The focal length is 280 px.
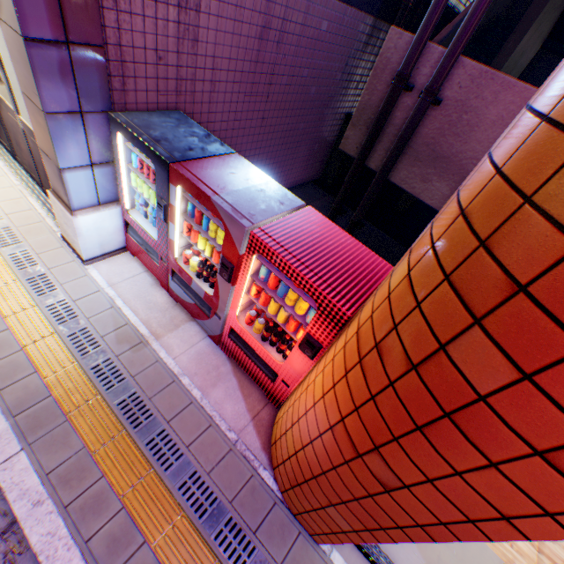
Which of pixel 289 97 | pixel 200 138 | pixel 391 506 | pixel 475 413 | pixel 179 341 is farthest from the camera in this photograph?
pixel 289 97

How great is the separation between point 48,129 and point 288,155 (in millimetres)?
4631

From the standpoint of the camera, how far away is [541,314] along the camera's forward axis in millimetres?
888

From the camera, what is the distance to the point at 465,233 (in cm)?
117

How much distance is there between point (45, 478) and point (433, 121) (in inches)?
275

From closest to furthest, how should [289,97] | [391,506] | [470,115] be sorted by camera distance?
[391,506]
[470,115]
[289,97]

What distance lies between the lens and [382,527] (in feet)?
6.14

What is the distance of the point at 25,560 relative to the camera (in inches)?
92.5

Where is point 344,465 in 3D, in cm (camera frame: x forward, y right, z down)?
(193, 42, 126)

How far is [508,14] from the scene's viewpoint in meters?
8.28

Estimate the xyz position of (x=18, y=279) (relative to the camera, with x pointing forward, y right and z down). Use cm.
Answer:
(371, -348, -3)

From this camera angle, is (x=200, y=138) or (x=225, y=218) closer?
(x=225, y=218)

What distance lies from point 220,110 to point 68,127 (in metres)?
2.17

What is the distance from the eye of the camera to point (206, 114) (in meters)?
4.23

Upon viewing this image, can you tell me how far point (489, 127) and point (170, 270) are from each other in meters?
5.33

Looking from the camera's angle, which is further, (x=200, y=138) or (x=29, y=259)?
(x=29, y=259)

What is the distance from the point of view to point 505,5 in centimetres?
780

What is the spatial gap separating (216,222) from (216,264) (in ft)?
1.79

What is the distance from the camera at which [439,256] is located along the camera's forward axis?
129cm

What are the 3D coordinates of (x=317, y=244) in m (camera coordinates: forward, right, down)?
(2.59, 0.33, -0.34)

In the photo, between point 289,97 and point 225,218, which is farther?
point 289,97

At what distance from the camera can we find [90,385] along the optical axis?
314 cm

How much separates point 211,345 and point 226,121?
357 centimetres
